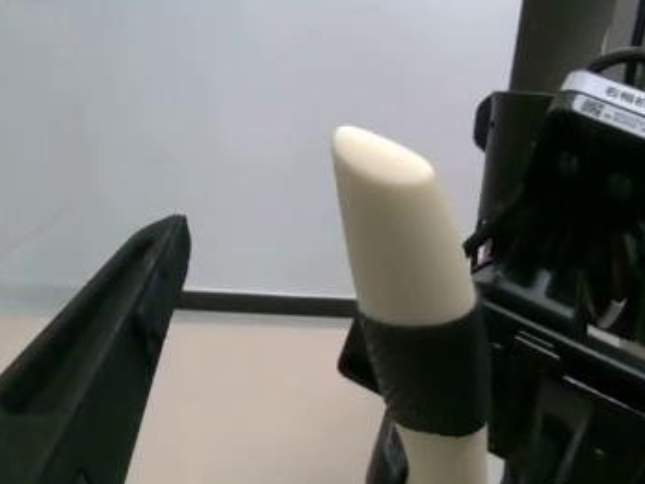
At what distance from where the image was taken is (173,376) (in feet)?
2.271

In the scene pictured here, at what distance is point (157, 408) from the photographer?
63.1 centimetres

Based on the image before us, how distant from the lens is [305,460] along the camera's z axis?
56.1cm

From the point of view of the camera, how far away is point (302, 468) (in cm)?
54.9

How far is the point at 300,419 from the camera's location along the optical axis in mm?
621

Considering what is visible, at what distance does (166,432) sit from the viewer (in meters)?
0.596

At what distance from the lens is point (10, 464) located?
75mm

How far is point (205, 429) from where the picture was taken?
0.604 metres
